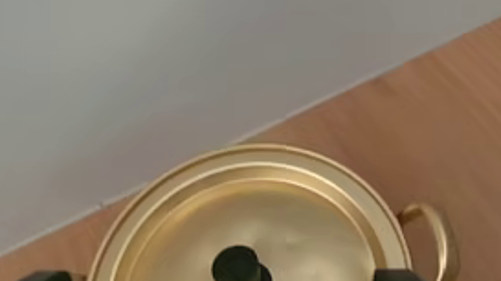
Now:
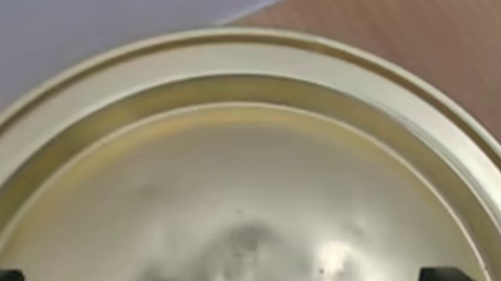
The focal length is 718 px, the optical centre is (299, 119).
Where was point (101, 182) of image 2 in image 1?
[172, 196]
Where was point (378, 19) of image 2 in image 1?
[336, 128]
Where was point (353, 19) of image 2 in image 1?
[321, 129]
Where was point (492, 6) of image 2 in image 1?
[403, 116]
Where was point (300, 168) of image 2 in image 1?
[261, 186]
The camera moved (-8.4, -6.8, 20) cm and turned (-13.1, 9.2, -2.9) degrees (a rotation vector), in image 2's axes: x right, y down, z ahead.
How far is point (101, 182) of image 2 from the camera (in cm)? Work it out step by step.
In image 1: (172, 196)
Lens distortion: small
With the camera's turn undone = (172, 196) rotated by (13.1, -9.2, 2.9) degrees = (48, 21)
Parallax in y = 21 - 182 = -161 px
Pixels from centre = 21 - 119 = -98 px
Depth = (focal length * move down - pixels from centre * move ahead) / parallax = (718 * (-6.8) - (-98) * 20) / (-161) = (-4882.4 - (-1960)) / (-161) = -2922.4 / (-161) = 18.2 cm
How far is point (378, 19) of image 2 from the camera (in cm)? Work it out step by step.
In image 1: (336, 128)
Lens distortion: small
With the camera's turn undone = (336, 128) rotated by (13.1, -9.2, 2.9) degrees = (223, -40)
Parallax in x = 223 - 378 = -155 px
Pixels from centre = 223 - 299 = -76 px
Depth = (focal length * move right - pixels from centre * move ahead) / parallax = (718 * (-8.4) - (-76) * 20) / (-155) = (-6031.2 - (-1520)) / (-155) = -4511.2 / (-155) = 29.1 cm
